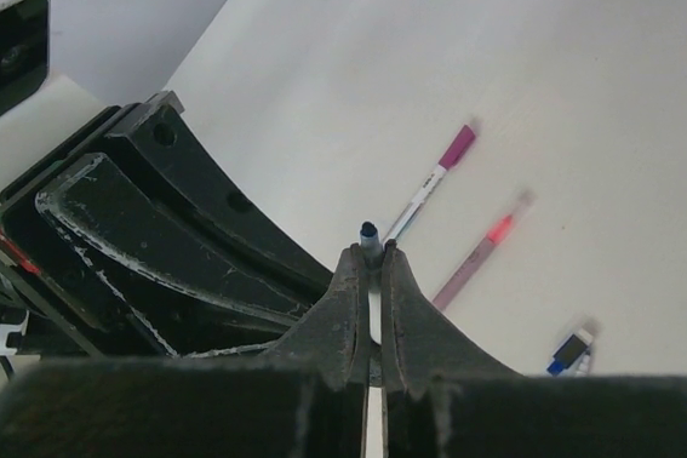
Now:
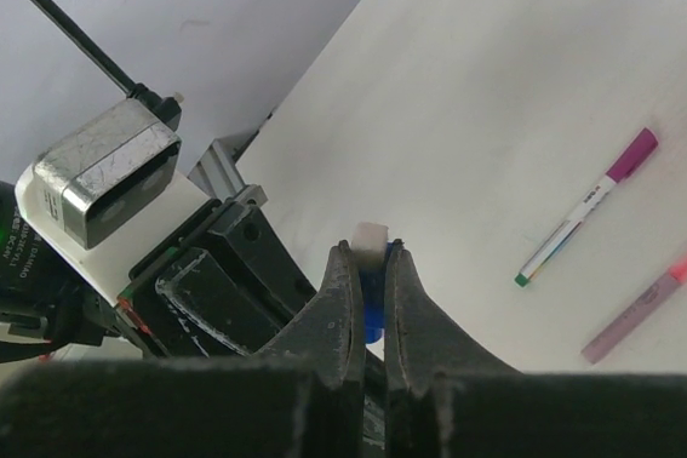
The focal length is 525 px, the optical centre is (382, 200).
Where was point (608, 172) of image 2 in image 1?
[440, 161]
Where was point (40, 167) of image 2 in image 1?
moved
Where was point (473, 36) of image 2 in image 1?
[327, 48]
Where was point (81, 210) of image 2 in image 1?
moved
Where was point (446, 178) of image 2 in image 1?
[311, 174]
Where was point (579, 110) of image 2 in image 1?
[417, 112]
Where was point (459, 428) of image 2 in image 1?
on the gripper
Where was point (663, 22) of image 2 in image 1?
[475, 39]
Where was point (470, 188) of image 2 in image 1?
[332, 181]
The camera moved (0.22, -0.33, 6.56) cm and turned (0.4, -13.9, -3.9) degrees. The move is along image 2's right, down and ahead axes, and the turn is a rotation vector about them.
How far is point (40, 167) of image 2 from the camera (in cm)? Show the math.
Same point in image 1: it moved, so can't triangulate
Estimated depth: about 16.3 cm
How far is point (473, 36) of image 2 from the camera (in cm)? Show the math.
Same point in image 1: (327, 48)
Lens distortion: small
With the camera's turn undone = (327, 48) rotated by (-0.4, 13.9, 3.9) degrees = (465, 52)
Parallax in y = 52 - 36 = 16 px
Pixels from centre = 52 - 200 = -148 px
Depth = (focal length * move down - pixels from centre * move ahead) / parallax = (525 * (-0.33) - (-148) * 6.56) / 16 = (-173.25 - (-970.88)) / 16 = 797.63 / 16 = 49.9 cm
